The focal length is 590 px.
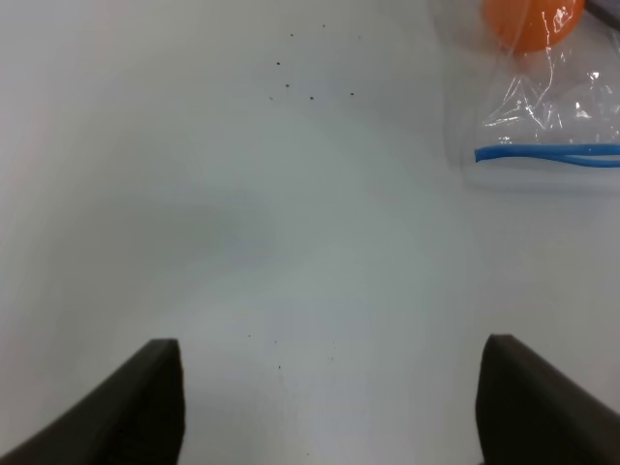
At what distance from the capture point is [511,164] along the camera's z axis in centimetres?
34.8

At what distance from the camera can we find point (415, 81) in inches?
13.96

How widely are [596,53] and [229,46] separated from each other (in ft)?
0.729

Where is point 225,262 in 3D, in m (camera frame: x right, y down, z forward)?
(-0.047, 0.018, 0.331)

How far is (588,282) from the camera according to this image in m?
0.338

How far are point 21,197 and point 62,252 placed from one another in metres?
0.039

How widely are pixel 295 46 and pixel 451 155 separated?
0.374 feet

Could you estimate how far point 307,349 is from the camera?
0.324m

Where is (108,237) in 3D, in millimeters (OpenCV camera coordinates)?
(-112, 5, 331)

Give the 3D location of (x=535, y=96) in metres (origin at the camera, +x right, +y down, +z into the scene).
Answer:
(0.134, -0.079, 0.353)

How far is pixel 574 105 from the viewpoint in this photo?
1.160 ft

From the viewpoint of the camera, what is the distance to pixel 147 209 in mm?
335

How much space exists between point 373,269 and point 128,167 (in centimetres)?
15.2

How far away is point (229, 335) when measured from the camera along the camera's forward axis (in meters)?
0.324

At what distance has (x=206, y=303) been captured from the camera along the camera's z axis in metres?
0.327

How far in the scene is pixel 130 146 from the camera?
0.341 metres

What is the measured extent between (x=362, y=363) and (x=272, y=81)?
0.172 metres

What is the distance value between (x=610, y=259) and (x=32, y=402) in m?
0.328
